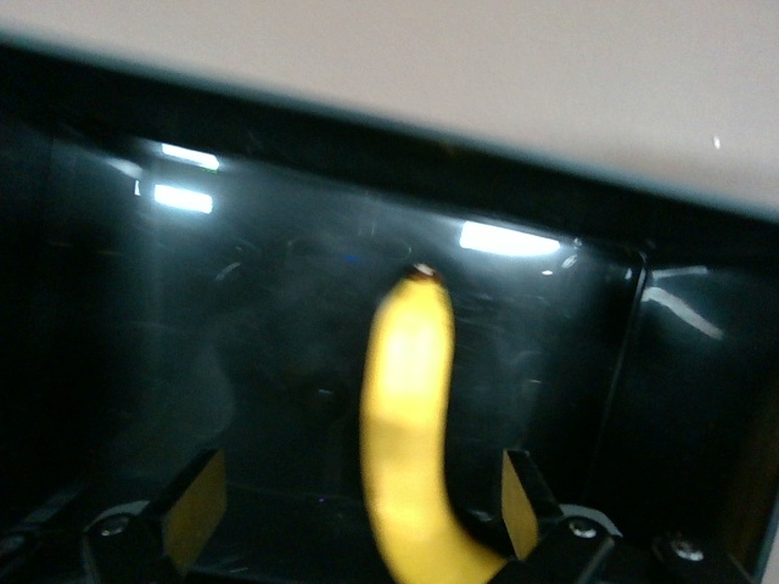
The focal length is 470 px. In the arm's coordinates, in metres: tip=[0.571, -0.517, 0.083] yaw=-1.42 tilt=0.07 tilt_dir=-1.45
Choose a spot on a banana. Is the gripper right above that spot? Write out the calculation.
Banana: pixel (407, 427)
Going straight down, the gripper lands at: (363, 422)
Offset right in the picture ≈ 0.019 m
Offset up in the picture ≈ -0.001 m
Picture right, in the arm's axes = (cos(yaw), sin(yaw)) = (cos(-1.42), sin(-1.42)) = (0.150, -0.989)
Picture up, in the arm's axes = (-sin(yaw), cos(yaw)) = (0.989, 0.150)
Move = offset right × picture right + offset up × picture up = 0.019 × (0.150, -0.989) + (-0.001) × (0.989, 0.150) = (0.002, -0.019) m
New position = tip + move = (0.571, -0.517) + (0.002, -0.019) = (0.573, -0.536) m
Distance to move = √(0.002² + (-0.019)²) = 0.019 m
Lined up (within 0.02 m)? 0.019 < 0.02, so yes
